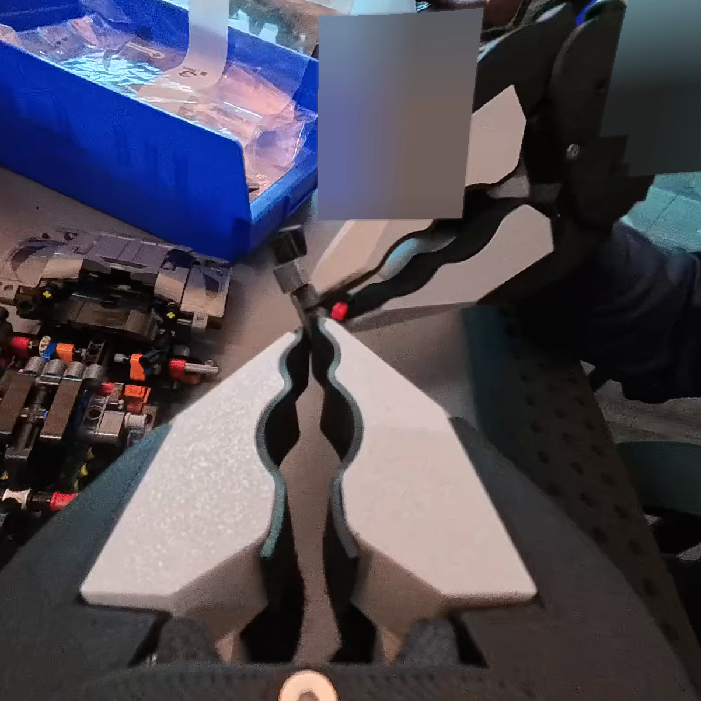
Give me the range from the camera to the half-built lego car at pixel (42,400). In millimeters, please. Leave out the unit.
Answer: 173
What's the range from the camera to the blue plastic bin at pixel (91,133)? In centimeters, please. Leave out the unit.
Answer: 31.8
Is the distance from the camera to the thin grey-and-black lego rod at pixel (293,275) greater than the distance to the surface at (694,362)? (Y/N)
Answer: N
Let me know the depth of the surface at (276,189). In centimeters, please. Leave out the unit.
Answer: 36.6
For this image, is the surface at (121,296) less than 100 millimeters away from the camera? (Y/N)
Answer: N
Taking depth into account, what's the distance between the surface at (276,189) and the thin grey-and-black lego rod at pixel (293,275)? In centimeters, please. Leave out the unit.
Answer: 24.7
